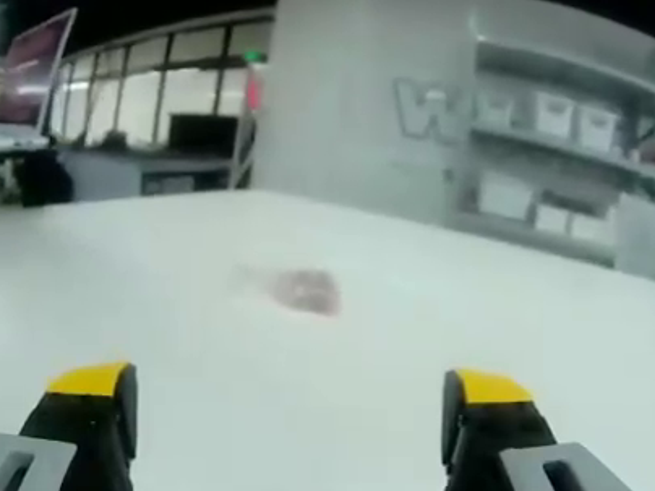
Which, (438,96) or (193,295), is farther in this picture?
(438,96)

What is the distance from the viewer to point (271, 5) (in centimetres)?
304.1

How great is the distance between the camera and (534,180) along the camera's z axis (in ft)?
7.70

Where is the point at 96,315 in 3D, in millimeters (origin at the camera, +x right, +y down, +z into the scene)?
(-197, 66, 245)

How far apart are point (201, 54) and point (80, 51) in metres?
2.65

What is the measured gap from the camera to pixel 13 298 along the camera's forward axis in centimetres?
21.2

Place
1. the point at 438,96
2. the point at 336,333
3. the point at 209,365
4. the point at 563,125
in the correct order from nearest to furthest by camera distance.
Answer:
the point at 209,365, the point at 336,333, the point at 563,125, the point at 438,96

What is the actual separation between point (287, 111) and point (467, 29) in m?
1.76

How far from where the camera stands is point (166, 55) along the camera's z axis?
3.65 m

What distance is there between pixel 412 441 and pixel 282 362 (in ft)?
0.39

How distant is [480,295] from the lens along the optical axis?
0.48 m

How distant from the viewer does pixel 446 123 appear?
253.2 centimetres

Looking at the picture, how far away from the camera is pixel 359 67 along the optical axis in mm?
2604

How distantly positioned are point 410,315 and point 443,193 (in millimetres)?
2424

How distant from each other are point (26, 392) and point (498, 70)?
2.85 metres

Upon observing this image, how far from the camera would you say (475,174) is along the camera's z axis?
2408 millimetres

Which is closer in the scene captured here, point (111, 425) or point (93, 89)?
point (111, 425)

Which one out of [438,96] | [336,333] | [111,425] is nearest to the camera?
[111,425]

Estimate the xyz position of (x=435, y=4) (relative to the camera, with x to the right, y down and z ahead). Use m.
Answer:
(1.010, -2.014, 2.305)

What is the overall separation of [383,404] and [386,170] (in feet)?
8.66

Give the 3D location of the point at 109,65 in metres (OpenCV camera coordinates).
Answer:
(-3.230, -2.694, 3.864)

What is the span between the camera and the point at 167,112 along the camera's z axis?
12.496 ft

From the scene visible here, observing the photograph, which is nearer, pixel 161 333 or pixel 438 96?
pixel 161 333
